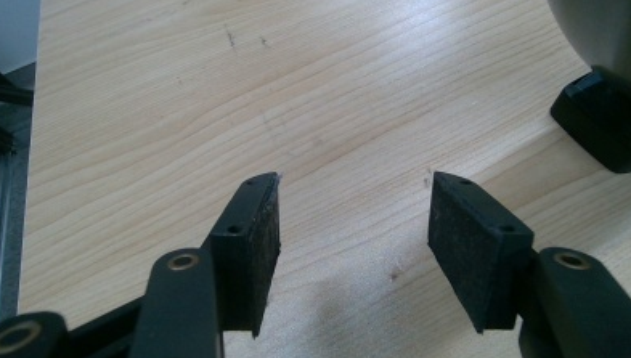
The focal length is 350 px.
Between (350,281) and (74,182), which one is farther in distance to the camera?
(74,182)

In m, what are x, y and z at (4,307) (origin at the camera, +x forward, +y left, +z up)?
(0.866, 0.769, -0.317)

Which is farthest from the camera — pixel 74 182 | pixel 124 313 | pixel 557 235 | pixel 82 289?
pixel 74 182

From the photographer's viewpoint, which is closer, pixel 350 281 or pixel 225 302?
pixel 225 302

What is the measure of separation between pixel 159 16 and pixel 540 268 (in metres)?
0.316

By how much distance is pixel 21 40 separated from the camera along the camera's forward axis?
118.5cm

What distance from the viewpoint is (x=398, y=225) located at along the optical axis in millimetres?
156

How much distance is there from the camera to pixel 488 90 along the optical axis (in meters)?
0.186

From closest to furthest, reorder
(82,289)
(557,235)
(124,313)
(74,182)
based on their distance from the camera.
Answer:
(124,313)
(557,235)
(82,289)
(74,182)

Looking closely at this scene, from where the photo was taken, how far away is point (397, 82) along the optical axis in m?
0.201

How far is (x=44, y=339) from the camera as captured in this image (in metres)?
0.052

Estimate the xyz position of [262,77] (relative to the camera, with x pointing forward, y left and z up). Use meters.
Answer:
(0.224, 0.034, 0.065)

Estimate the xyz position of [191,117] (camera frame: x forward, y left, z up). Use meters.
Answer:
(0.216, 0.076, 0.038)

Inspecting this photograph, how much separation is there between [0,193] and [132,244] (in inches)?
48.96

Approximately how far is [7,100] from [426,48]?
52.38 inches

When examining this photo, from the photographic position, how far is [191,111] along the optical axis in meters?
0.219

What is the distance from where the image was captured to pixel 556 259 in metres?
0.067

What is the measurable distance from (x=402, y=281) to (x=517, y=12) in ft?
0.612

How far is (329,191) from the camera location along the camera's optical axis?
6.75 inches

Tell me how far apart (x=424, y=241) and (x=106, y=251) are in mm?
155

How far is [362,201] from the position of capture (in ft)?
0.543

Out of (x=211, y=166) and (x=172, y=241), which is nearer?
(x=172, y=241)

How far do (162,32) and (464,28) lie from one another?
22.0 centimetres
